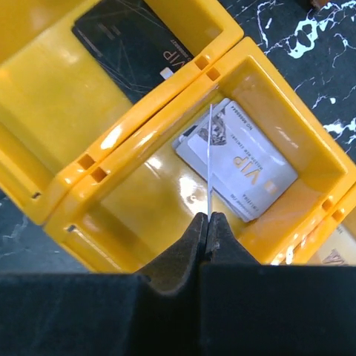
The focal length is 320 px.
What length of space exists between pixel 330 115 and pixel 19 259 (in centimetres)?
28.6

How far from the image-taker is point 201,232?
4.48 inches

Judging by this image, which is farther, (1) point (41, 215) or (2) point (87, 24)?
(2) point (87, 24)

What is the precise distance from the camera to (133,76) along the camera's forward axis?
0.259 metres

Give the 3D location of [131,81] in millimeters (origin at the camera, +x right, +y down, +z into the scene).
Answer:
(-35, -75, 259)

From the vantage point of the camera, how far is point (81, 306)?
3.3cm

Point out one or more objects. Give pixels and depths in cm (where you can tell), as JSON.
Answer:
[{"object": "silvery card", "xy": [244, 167], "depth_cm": 25.8}, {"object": "thin credit card", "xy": [210, 159], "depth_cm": 25.4}, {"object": "dark card", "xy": [130, 48], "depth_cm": 25.9}, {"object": "tan card", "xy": [333, 259]}, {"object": "yellow bin", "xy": [155, 141], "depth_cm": 19.8}]

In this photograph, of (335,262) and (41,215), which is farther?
(335,262)

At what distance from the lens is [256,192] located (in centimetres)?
25.9

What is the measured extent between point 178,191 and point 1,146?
0.123m

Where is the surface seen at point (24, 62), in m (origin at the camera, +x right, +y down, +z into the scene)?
(-0.113, -0.086, 0.258)

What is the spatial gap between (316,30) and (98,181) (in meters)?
0.239

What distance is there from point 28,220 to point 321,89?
0.884 feet

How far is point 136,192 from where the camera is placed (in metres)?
0.262

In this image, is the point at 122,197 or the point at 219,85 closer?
the point at 219,85

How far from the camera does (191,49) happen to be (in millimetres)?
253

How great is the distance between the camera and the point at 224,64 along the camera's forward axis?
7.53 inches

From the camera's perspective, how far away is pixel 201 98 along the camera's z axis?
195 millimetres
